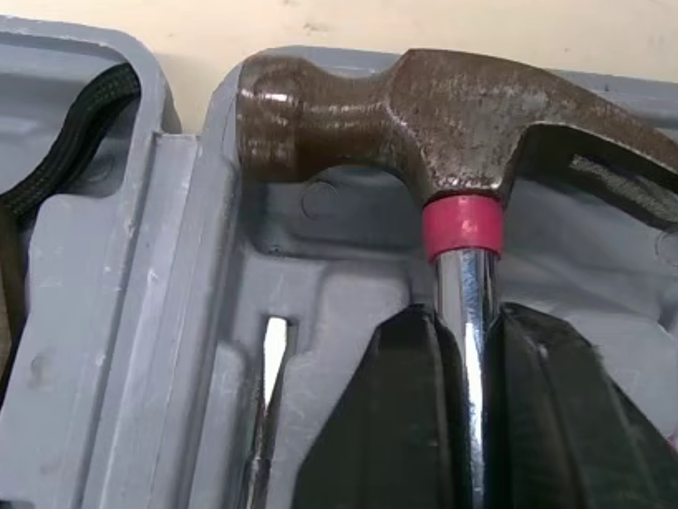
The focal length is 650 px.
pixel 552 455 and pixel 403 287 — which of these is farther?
pixel 403 287

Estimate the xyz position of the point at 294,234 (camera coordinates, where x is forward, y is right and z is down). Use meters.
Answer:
(0.124, -0.008, -0.004)

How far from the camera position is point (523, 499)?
7.4cm

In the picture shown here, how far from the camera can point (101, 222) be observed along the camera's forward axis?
4.79 inches

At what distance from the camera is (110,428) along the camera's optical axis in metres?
0.109

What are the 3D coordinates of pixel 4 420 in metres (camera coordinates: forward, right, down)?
(0.113, -0.055, 0.027)

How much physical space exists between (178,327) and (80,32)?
5.9 centimetres

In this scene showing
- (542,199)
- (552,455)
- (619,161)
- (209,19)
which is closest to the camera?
(552,455)

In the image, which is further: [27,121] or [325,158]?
[27,121]

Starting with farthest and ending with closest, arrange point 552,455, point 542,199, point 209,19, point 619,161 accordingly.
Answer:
point 209,19 > point 542,199 > point 619,161 > point 552,455

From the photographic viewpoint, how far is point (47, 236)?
4.81 inches

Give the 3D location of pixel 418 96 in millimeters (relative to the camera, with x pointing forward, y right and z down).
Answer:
(102, 13, -25)

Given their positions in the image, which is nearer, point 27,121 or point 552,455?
point 552,455

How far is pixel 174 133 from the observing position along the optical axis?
0.131 metres

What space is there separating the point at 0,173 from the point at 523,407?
0.370ft

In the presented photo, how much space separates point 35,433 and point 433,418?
0.074 m

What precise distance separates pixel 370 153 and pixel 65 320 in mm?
60

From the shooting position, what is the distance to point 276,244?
123mm

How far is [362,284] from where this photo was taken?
0.115 metres

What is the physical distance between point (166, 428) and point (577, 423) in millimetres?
67

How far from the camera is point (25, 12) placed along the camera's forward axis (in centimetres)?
15.1

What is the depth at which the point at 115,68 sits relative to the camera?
124mm

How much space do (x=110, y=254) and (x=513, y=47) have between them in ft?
0.301
